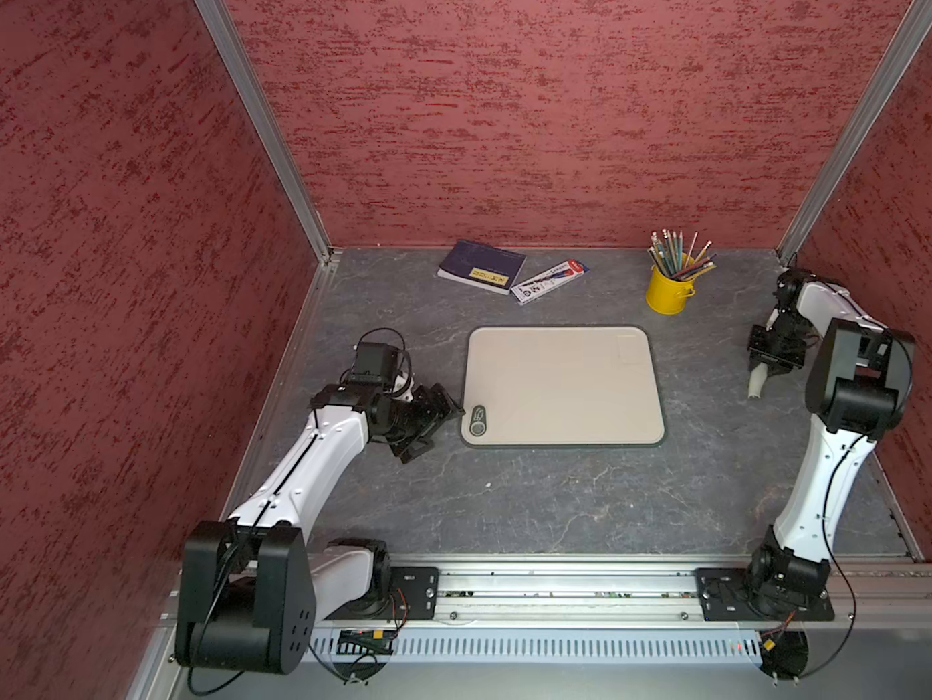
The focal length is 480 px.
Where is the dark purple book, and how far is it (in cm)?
(476, 266), 118.2 cm
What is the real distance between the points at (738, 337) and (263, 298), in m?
1.027
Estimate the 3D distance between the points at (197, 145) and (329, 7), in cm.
32.1
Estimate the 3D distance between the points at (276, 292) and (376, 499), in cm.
51.0
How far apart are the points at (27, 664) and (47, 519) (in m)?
0.153
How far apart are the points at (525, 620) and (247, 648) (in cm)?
45.9
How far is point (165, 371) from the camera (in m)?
0.733
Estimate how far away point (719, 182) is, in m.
1.111
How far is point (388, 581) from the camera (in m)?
0.701
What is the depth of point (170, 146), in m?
0.743
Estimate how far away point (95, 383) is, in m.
0.622
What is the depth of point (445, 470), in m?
0.881
